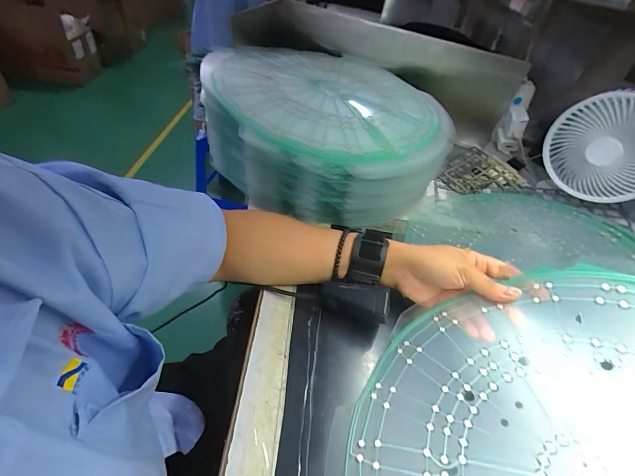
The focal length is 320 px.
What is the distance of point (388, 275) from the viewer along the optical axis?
342 mm

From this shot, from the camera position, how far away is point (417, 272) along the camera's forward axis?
1.115 feet

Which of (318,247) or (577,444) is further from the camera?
(318,247)

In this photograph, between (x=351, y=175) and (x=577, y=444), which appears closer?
(x=577, y=444)

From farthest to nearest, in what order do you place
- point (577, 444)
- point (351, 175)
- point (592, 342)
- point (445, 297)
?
point (351, 175) > point (445, 297) > point (592, 342) > point (577, 444)

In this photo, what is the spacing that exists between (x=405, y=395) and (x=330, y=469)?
89 millimetres

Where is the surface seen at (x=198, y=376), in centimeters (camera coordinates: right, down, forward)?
(-19.9, 23.3, 54.3)

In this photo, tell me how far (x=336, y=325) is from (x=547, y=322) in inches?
7.89

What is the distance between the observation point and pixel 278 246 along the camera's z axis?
346mm

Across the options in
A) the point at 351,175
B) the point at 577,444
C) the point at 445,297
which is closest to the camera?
the point at 577,444

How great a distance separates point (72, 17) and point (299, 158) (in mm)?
2645

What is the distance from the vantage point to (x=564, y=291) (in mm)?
304

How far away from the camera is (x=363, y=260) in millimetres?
341

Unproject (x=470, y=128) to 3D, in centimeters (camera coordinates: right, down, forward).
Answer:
(29.0, -20.7, 61.3)

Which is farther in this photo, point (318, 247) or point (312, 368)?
point (318, 247)

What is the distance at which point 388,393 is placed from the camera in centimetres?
29.6

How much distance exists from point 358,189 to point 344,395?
235 millimetres

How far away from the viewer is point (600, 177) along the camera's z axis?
45.6cm

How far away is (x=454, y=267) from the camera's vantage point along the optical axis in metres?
0.328

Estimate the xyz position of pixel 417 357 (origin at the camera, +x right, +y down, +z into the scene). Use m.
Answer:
(0.097, 0.116, 0.314)

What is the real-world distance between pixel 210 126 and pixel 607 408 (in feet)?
1.718

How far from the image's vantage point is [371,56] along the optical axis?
638mm

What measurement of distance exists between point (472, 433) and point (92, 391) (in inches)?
11.32
